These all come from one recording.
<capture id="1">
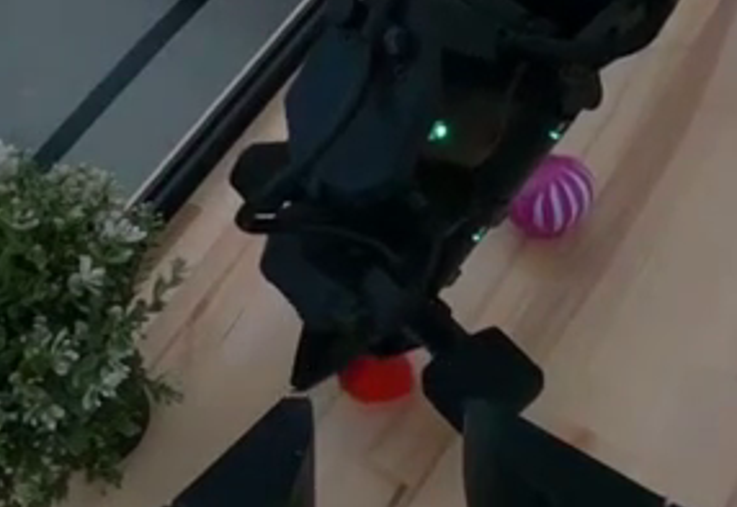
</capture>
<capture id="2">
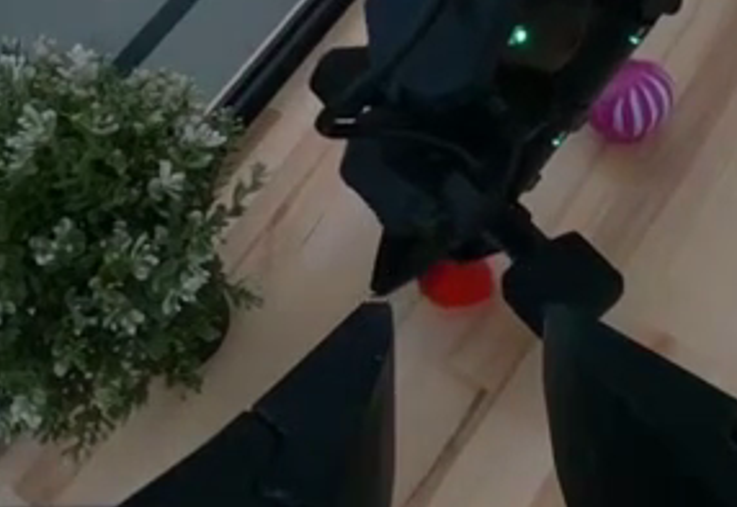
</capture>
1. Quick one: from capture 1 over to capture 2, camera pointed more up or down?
Down
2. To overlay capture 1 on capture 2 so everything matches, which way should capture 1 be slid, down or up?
Up
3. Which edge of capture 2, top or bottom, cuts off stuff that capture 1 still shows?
Top
